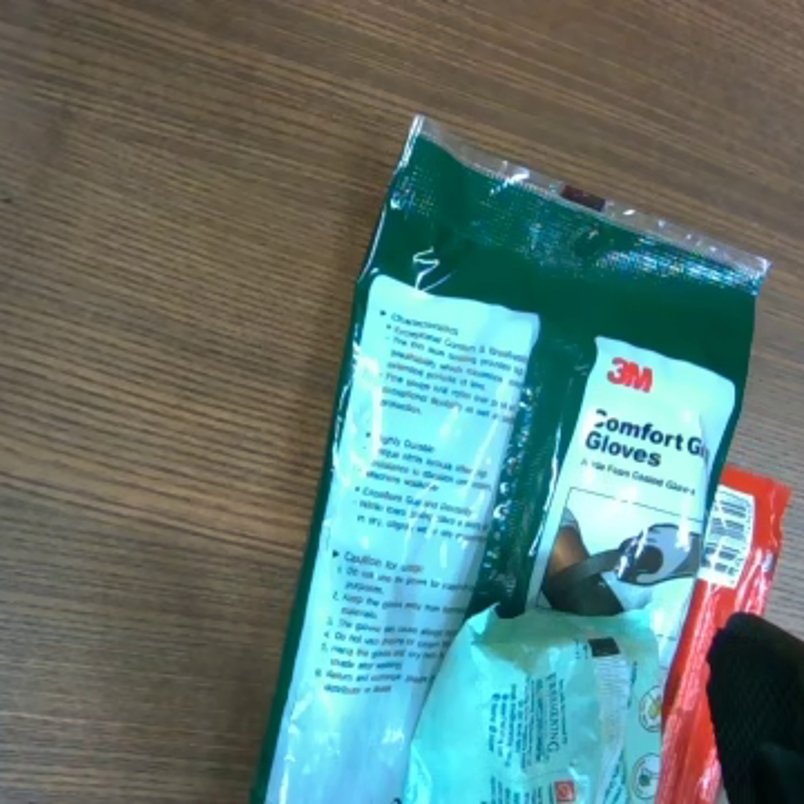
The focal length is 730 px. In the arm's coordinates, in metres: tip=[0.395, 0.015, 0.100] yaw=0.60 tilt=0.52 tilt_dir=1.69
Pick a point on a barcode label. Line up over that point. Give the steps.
Barcode label: at (731, 510)
Going straight down, the gripper lands at: (230, 525)
Error right in the image ≈ 0.164 m
Error up in the image ≈ 0.001 m
Image right, in the arm's axes = (cos(yaw), sin(yaw)) = (cos(0.60), sin(0.60)) = (0.825, 0.565)
Image up, in the arm's axes = (-sin(yaw), cos(yaw)) = (-0.565, 0.825)
Move = error right × image right + error up × image up = 0.164 × (0.825, 0.565) + 0.001 × (-0.565, 0.825) = (0.135, 0.093) m
Target = tip + move = (0.395, 0.015) + (0.135, 0.093) = (0.530, 0.108) m
Distance to move = √(0.135² + 0.093²) = 0.164 m
Lined up to begin with (within 0.02 m)? 0.164 ≥ 0.02, so no
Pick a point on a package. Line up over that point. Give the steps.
Package: at (552, 331)
Going straight down, the gripper lands at: (230, 525)
Error right in the image ≈ 0.092 m
Error up in the image ≈ 0.056 m
Image right, in the arm's axes = (cos(yaw), sin(yaw)) = (cos(0.60), sin(0.60)) = (0.825, 0.565)
Image up, in the arm's axes = (-sin(yaw), cos(yaw)) = (-0.565, 0.825)
Move = error right × image right + error up × image up = 0.092 × (0.825, 0.565) + 0.056 × (-0.565, 0.825) = (0.044, 0.098) m
Target = tip + move = (0.395, 0.015) + (0.044, 0.098) = (0.439, 0.113) m
Distance to move = √(0.044² + 0.098²) = 0.107 m
Lined up to begin with (within 0.02 m)? 0.107 ≥ 0.02, so no
